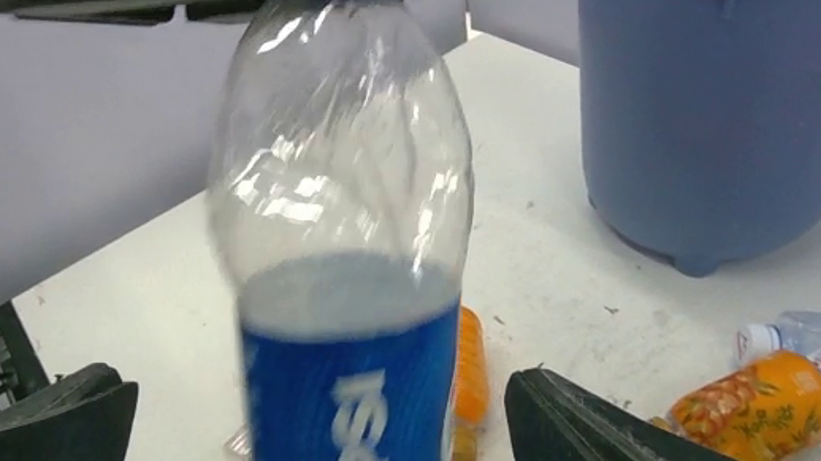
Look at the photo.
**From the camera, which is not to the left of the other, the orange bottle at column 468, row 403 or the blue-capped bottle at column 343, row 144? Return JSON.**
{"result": "the orange bottle"}

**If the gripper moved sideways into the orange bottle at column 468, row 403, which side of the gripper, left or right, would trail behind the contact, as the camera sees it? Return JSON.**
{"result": "left"}

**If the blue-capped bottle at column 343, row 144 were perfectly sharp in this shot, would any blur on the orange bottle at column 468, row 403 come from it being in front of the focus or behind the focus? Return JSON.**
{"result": "behind the focus"}

